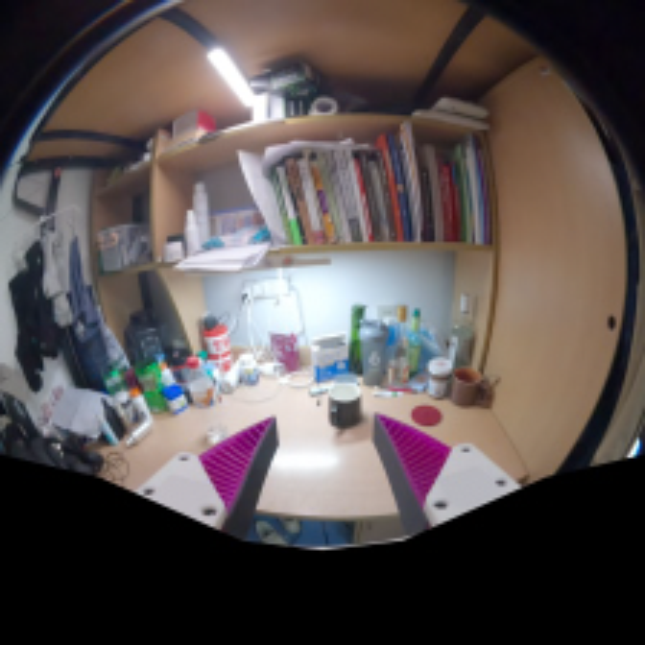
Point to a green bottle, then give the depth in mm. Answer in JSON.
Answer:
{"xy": [122, 378], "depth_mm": 670}

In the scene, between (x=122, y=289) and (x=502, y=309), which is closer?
(x=502, y=309)

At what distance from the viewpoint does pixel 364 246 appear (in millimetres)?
603

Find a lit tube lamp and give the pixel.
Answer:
(228, 76)

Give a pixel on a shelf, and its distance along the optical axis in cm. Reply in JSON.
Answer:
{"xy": [346, 246], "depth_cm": 60.3}

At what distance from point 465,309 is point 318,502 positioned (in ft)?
2.212

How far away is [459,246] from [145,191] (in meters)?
1.243

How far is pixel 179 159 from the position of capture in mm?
591

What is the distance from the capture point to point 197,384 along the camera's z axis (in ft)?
2.154

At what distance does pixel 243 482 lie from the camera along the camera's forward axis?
0.080 m

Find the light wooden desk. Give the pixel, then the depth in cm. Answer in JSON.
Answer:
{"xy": [323, 476], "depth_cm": 49.1}

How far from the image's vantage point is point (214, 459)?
0.092 meters

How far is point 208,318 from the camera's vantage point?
915 millimetres

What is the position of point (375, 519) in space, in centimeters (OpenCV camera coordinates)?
(11.1, 42.5, 40.1)

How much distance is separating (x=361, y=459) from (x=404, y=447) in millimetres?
512

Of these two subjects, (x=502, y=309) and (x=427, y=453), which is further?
(x=502, y=309)

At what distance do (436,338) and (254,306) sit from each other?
750mm

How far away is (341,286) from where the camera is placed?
40.75 inches

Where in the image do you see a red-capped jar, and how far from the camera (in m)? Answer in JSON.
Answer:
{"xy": [217, 344], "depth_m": 0.907}

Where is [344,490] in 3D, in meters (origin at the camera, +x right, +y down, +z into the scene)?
(0.043, 0.364, 0.449)

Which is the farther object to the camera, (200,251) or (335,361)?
(335,361)

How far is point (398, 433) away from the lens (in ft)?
0.393
